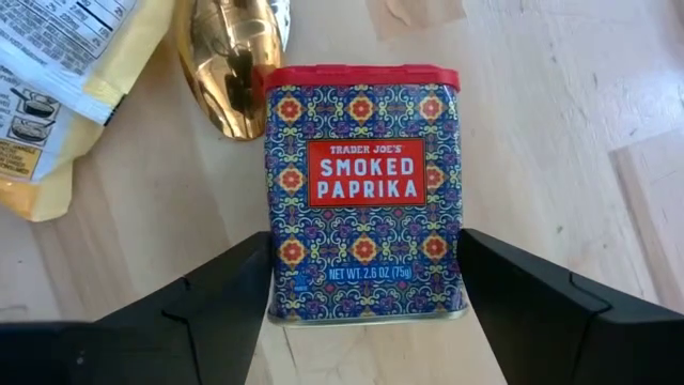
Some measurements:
1. Could you tell me how far apart the smoked paprika tin at (363, 203) and the yellow packet at (43, 96) really are?
A: 3 cm B: 6 cm C: 20 cm D: 11 cm
D: 11 cm
2. Judging by the image, how wide do you think the smoked paprika tin at (363, 203) is?
A: 5 cm B: 3 cm
A: 5 cm
3. At what distance from the camera does the yellow packet at (43, 96) appear?
A: 51 cm B: 24 cm C: 5 cm D: 11 cm
D: 11 cm
